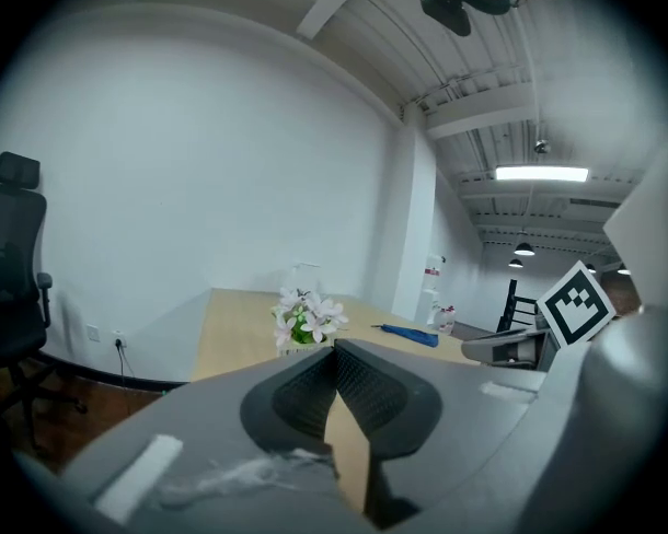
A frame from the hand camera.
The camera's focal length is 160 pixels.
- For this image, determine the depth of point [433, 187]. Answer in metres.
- Roughly 1.570 metres.
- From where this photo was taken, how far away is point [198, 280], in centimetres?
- Close to 73.2 centimetres.
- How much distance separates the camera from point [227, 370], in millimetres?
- I'd estimate 296 millimetres.
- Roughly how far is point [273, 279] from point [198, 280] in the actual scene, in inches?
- Somewhere around 16.8 inches.
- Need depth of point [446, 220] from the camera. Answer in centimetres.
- 248.3 centimetres or so.
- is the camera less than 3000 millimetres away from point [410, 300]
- yep
